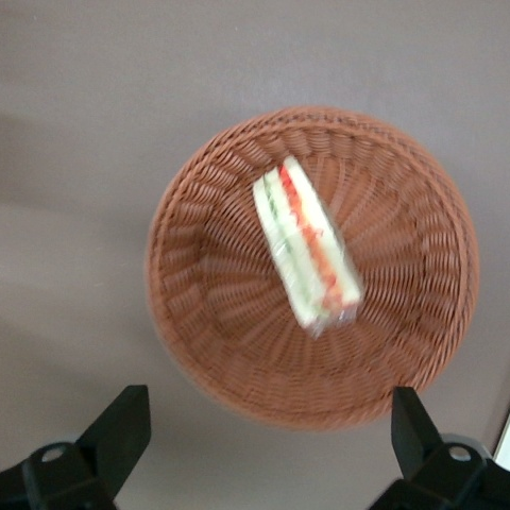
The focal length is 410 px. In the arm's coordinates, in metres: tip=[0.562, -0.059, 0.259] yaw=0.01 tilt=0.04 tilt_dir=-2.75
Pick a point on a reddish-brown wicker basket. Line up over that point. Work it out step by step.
Reddish-brown wicker basket: pixel (222, 312)
Where the gripper would land: (293, 300)
Offset right in the picture ≈ -0.079 m
Offset up in the picture ≈ -0.046 m
Picture right, in the arm's axes = (cos(yaw), sin(yaw)) = (cos(0.01), sin(0.01)) = (1.000, 0.010)
Picture up, in the arm's axes = (-sin(yaw), cos(yaw)) = (-0.010, 1.000)
Move = offset right * picture right + offset up * picture up = -0.079 * (1.000, 0.010) + (-0.046) * (-0.010, 1.000) = (-0.079, -0.047) m
New position = tip + move = (0.562, -0.059) + (-0.079, -0.047) = (0.483, -0.106) m
Length of the move = sqrt((-0.079)^2 + (-0.047)^2) = 0.092 m
Lined up before the move (within 0.02 m)? 0.092 >= 0.02, so no
